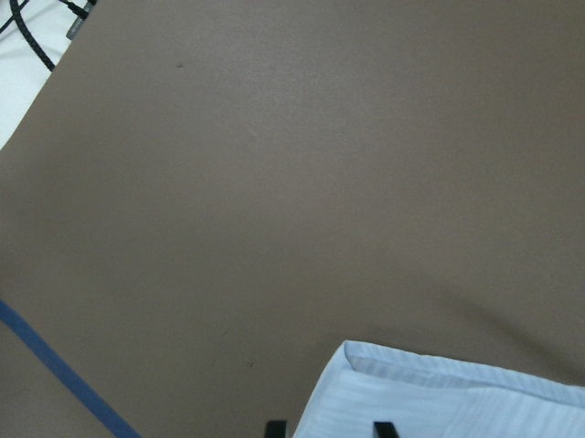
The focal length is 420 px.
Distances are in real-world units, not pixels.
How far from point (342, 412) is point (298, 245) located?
0.278 feet

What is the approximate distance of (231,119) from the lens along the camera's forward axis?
0.802 ft

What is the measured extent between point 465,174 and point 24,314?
0.267 meters

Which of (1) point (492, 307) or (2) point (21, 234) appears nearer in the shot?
(1) point (492, 307)

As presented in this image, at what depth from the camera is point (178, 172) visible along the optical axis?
24.7 cm

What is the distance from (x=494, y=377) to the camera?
19.1 cm

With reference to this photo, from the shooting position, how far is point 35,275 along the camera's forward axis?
261 mm

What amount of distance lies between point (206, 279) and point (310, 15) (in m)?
0.162

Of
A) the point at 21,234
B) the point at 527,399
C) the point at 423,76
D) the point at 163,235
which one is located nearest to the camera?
the point at 527,399

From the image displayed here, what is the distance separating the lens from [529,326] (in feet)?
0.626

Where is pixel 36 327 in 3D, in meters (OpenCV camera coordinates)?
(-0.156, 0.066, 0.255)

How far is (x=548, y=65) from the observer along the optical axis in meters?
0.201

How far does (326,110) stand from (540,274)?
0.132m

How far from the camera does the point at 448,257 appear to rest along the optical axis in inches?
8.03

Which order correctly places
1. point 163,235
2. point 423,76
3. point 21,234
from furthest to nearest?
1. point 21,234
2. point 163,235
3. point 423,76

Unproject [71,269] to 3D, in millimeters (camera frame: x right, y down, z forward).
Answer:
(-134, 31, 255)

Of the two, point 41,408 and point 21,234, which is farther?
point 21,234

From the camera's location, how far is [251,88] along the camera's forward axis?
0.802 ft

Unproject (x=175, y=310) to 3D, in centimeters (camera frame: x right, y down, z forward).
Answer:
(-6.6, 5.2, 23.4)

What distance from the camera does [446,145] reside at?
21.1 centimetres

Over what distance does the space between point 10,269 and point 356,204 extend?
22.0 cm

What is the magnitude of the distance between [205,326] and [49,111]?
0.177m

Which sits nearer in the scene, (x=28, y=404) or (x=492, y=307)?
(x=492, y=307)
